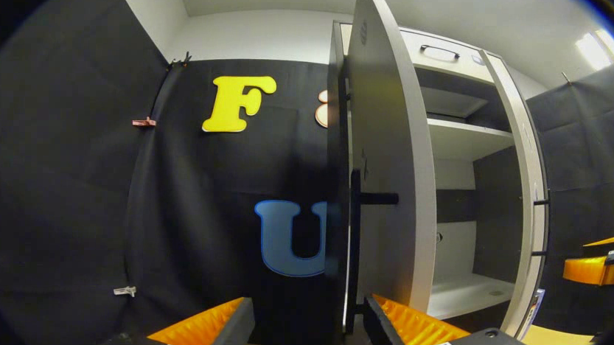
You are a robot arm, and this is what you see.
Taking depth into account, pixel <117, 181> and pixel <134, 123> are 0.263 m apart.
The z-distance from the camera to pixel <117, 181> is 0.616 m.
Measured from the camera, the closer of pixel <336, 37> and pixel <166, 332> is pixel <166, 332>.
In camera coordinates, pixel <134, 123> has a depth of 0.706 m.
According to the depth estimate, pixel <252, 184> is 0.857 m from the camera.
